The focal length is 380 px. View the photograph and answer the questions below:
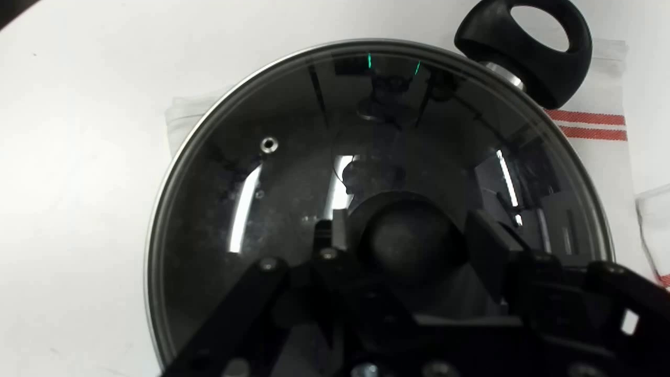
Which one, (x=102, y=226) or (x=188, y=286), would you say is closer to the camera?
(x=188, y=286)

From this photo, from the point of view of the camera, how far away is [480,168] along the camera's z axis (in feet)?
0.89

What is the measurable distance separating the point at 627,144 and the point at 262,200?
334 mm

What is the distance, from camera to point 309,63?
23.8 centimetres

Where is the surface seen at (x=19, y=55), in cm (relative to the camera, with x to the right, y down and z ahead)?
(-26.5, -11.3, 32.2)

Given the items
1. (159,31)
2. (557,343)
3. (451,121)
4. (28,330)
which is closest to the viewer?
(557,343)

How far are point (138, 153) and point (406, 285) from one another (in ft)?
0.85

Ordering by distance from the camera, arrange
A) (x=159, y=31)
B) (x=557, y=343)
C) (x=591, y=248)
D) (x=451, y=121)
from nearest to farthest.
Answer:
(x=557, y=343)
(x=591, y=248)
(x=451, y=121)
(x=159, y=31)

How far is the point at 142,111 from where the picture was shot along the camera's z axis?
0.32 meters

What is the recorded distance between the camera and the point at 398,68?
0.813 feet

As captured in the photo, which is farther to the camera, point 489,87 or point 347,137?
point 347,137

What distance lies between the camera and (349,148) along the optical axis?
281 mm

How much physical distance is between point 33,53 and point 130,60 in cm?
7.8

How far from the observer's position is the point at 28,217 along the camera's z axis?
0.30 meters

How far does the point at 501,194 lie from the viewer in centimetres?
26.6

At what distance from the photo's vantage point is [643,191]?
1.138ft

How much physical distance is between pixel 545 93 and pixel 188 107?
0.27m

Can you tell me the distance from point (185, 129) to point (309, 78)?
0.445ft

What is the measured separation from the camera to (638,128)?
1.177 feet

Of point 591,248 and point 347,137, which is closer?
point 591,248

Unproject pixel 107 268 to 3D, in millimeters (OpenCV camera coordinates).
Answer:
(-181, 62, 305)

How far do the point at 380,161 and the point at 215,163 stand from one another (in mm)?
115

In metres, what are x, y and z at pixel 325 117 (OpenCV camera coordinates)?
(-0.007, -0.052, 0.272)
